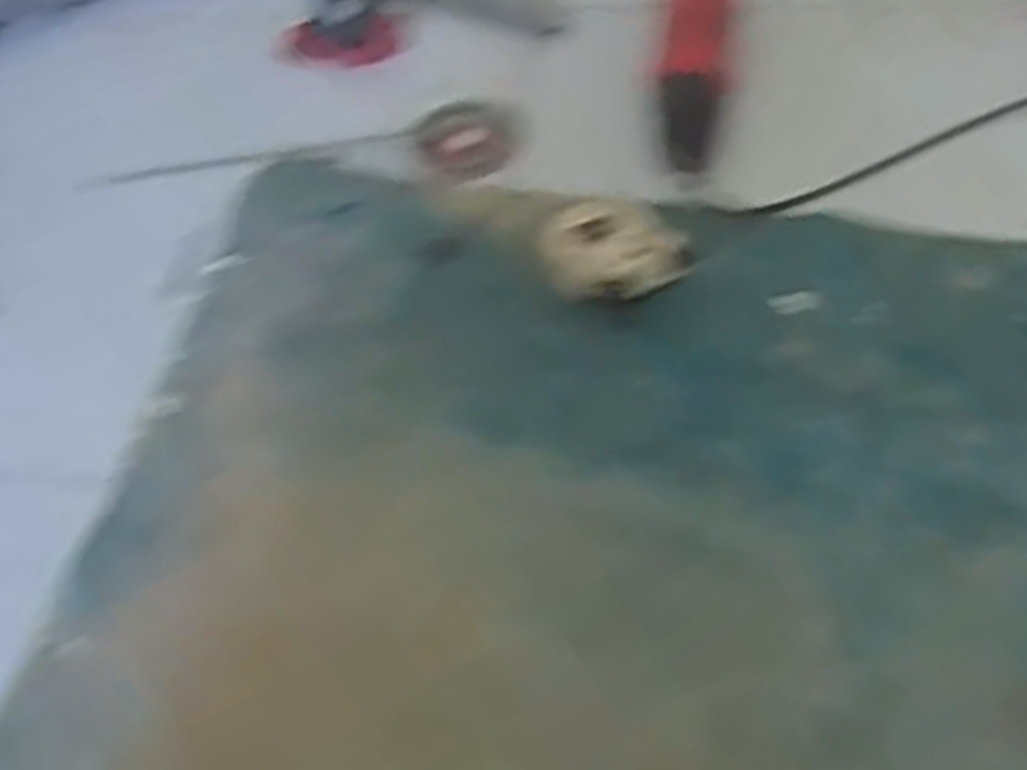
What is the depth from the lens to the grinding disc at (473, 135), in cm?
105.7
